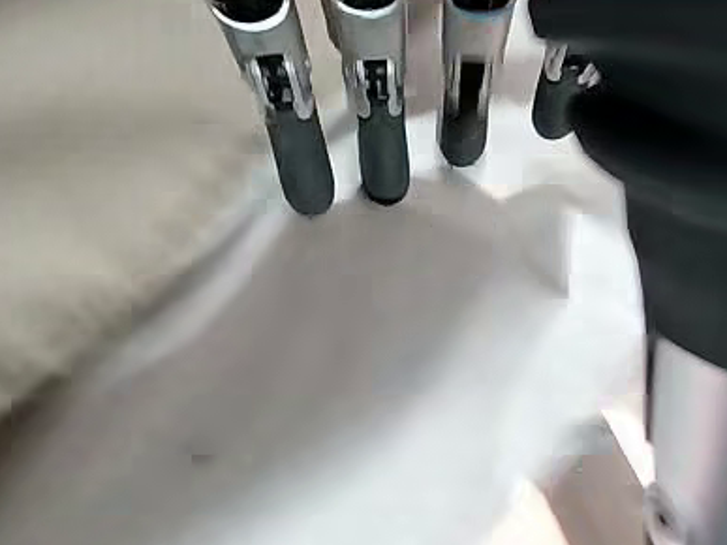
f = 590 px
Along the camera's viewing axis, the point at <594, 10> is 3.2 inches out.
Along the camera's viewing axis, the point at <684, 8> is 2.8 inches out.
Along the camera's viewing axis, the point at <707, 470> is 4.9 inches out.
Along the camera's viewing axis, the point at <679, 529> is 5.5 inches out.
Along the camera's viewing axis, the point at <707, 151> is 3.2 inches out.
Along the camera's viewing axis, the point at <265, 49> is 5.4 inches out.
